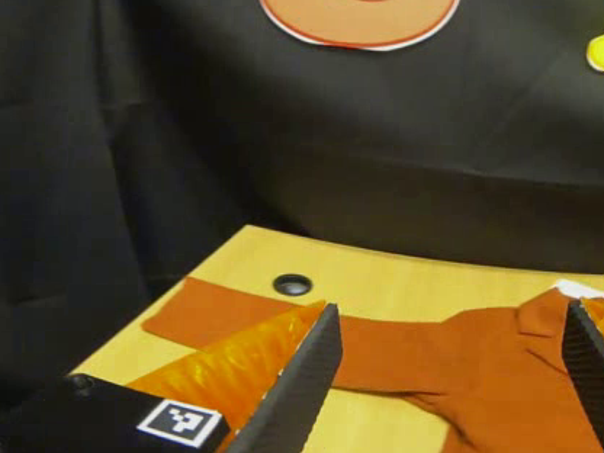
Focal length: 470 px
Between the surface at column 546, row 370 and the surface at column 346, row 211, the one that comes first in depth is the surface at column 546, row 370.
Along the camera's viewing axis, the surface at column 410, row 411 is 43 cm out.
Looking at the surface at column 212, row 138 and the rust-orange garment seen at column 523, row 445, what sits nearer the lens is the rust-orange garment seen at column 523, row 445.
From the lens, the surface at column 580, row 108 is about 50 cm away.
Between the surface at column 539, row 41 and the surface at column 460, row 434, the more distant from the lens is the surface at column 539, row 41.
